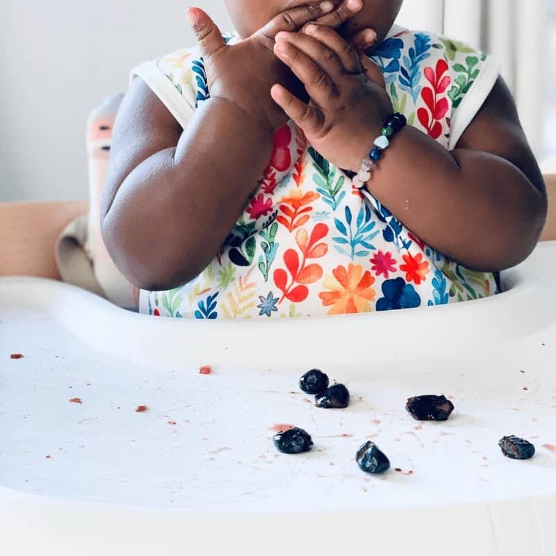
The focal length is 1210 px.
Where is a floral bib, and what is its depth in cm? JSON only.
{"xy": [326, 209], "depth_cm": 65.2}
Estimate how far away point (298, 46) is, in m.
0.594
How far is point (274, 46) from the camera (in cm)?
59.8
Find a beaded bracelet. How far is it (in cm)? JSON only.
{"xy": [379, 148], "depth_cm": 60.5}
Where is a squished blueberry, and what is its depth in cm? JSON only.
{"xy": [429, 408], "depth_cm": 50.1}
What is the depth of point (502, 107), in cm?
67.8
